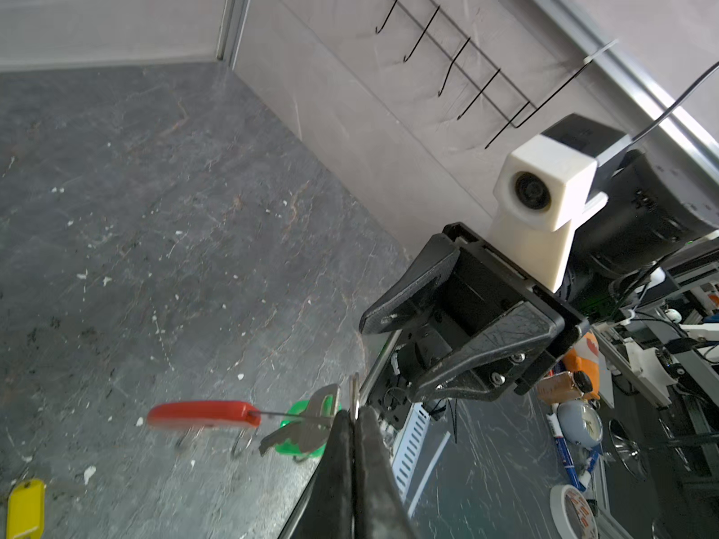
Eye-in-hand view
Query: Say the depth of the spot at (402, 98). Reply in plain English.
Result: Roughly 63 centimeters.
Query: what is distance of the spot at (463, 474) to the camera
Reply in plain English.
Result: I'd estimate 52 centimeters.
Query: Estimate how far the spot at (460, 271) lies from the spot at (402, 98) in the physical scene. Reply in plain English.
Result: Looks like 56 centimeters.
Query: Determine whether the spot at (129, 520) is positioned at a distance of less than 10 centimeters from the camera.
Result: No.
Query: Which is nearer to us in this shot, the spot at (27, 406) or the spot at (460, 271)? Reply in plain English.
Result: It looks like the spot at (460, 271) is nearer.
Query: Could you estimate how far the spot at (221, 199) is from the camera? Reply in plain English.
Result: That's 53 centimeters.
